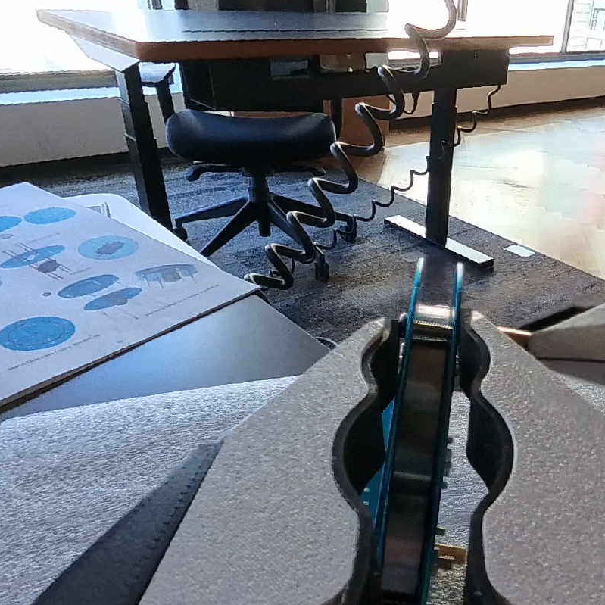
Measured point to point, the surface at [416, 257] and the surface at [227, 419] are 2.06m apart.
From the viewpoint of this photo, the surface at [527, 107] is 4.82m away.
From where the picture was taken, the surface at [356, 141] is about 3.61m away.
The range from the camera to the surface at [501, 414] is 0.09m.
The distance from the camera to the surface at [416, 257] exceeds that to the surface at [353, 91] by 0.68m.
